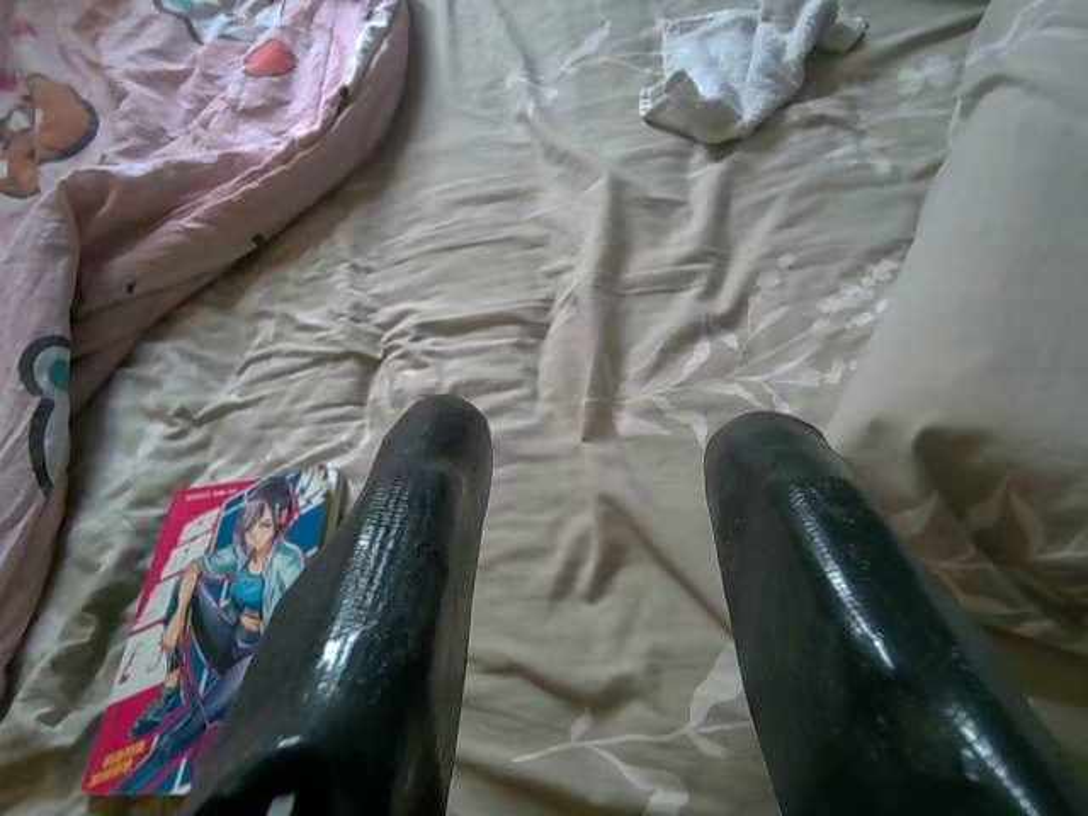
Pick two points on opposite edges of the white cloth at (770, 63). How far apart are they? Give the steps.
Physical span ~ 18.9 cm
Edges: (639, 95), (854, 44)
Apparent span = sqrt((854 - 639)**2 + (95 - 44)**2) = 221 px
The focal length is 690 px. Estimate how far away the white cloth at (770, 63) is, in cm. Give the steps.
Distance = focal length * physical span / apparent span = 690 * 18.9 / 221 = 59.0 cm
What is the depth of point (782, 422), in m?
0.093
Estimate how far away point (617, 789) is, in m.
0.370
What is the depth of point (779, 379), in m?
0.461
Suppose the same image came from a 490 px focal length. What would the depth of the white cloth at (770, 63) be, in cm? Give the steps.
Distance = focal length * physical span / apparent span = 490 * 18.9 / 221 = 41.9 cm
